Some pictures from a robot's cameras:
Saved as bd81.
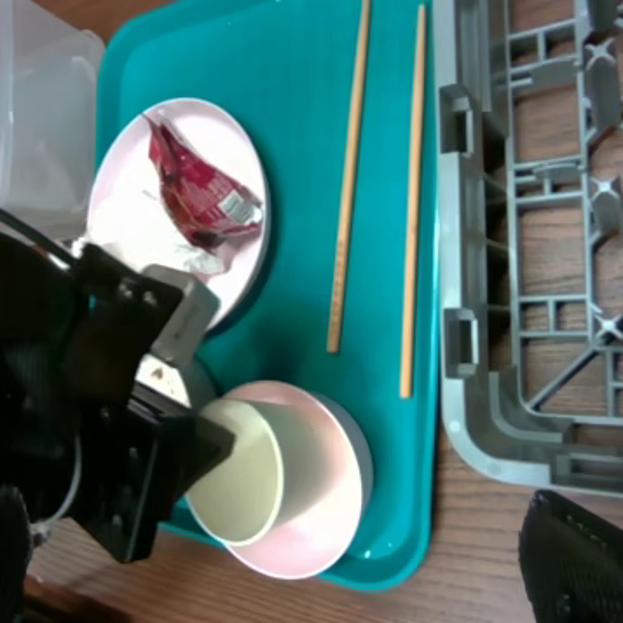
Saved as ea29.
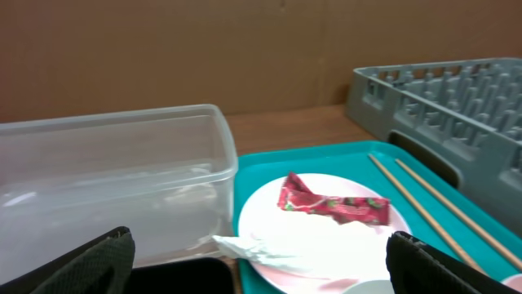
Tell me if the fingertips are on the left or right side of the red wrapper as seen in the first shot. right
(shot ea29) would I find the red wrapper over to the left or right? right
